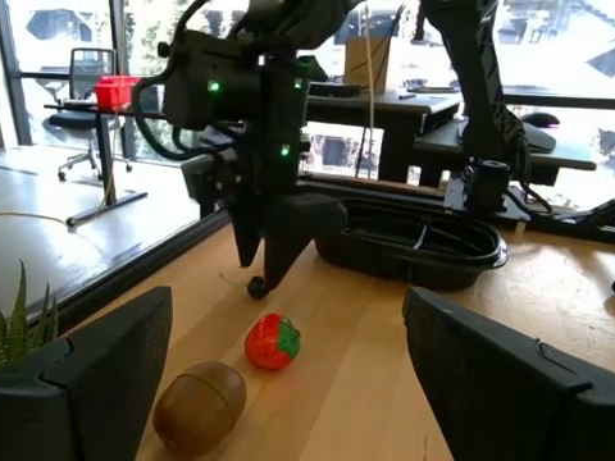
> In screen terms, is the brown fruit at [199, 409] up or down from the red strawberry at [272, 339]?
down
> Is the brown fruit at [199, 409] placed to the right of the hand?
no
